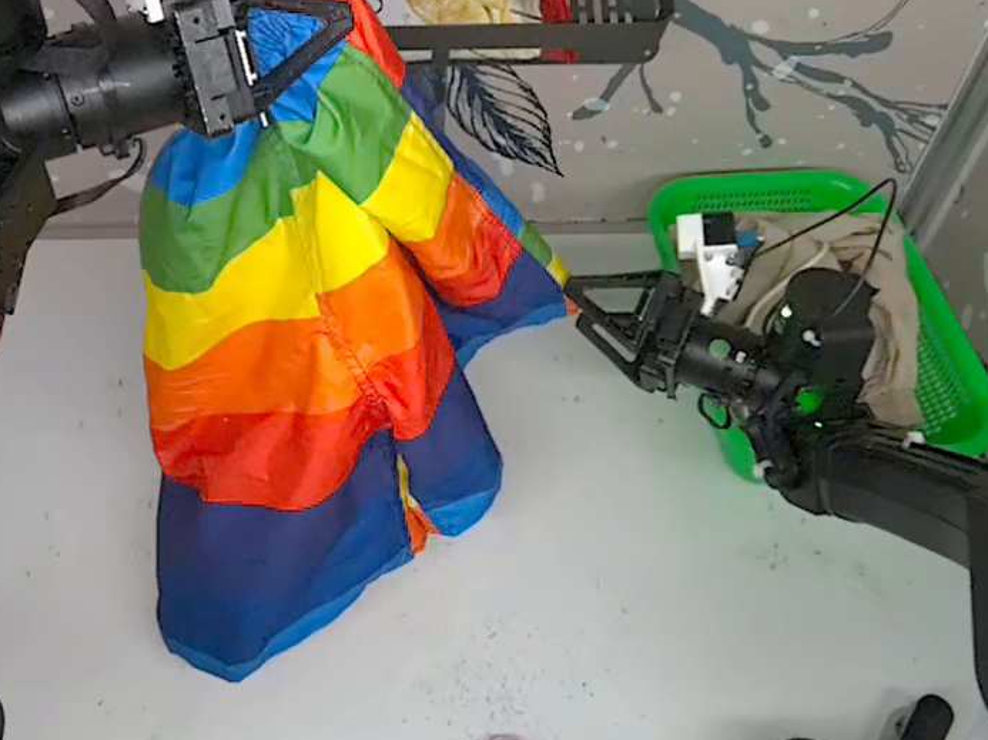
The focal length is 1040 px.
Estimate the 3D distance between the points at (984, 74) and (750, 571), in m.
0.599
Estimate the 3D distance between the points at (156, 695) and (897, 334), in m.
0.768
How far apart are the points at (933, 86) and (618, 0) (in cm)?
42.6
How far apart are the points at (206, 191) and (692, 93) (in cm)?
74.2
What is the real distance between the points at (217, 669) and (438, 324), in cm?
32.8
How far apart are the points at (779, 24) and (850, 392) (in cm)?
51.8
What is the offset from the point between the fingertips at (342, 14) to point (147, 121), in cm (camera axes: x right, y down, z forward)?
-9.5, 6.5, -4.3
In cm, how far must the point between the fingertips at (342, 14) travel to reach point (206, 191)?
13.8
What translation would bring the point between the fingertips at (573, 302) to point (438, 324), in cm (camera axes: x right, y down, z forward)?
-12.6, 1.7, -15.8
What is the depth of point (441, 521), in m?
0.832
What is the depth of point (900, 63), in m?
1.116
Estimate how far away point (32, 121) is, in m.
0.483
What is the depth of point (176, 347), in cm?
71.7
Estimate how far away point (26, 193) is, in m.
0.456
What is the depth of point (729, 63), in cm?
113.3
